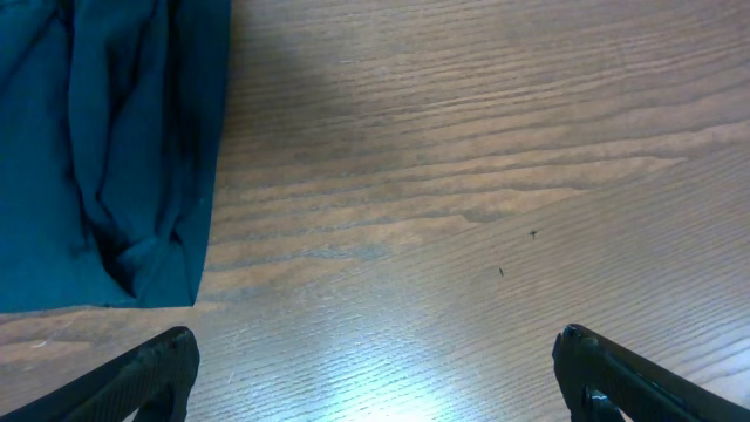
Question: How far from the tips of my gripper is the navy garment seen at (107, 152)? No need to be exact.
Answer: The navy garment seen at (107, 152) lies roughly 16 cm from the fingertips.

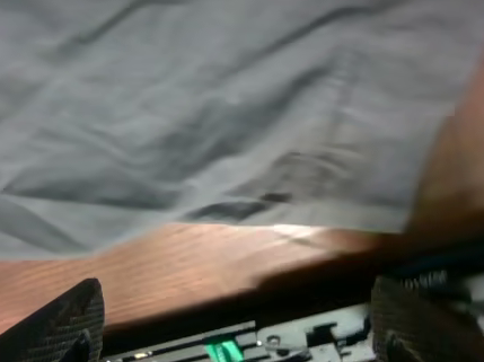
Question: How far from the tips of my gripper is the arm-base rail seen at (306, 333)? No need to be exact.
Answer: The arm-base rail seen at (306, 333) lies roughly 16 cm from the fingertips.

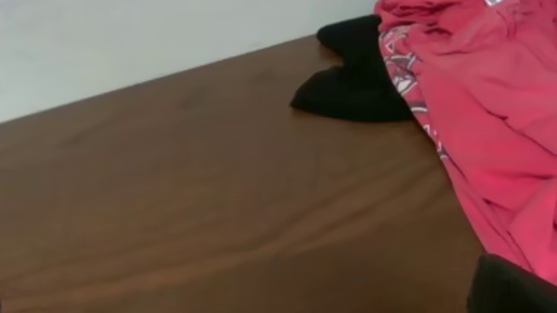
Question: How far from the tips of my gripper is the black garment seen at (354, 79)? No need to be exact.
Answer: The black garment seen at (354, 79) lies roughly 40 cm from the fingertips.

